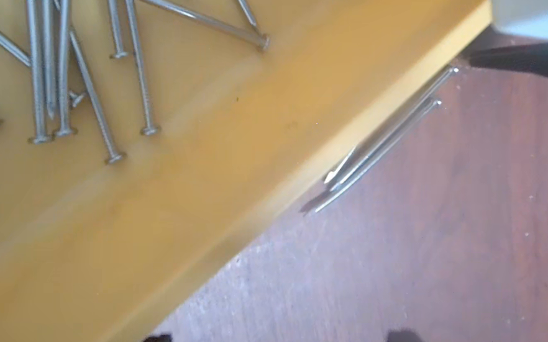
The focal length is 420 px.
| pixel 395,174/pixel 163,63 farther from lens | pixel 395,174 |
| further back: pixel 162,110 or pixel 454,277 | pixel 454,277 |
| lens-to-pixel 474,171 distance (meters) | 0.200 |
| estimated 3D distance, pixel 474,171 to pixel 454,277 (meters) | 0.049 |
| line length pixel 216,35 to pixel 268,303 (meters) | 0.100 |
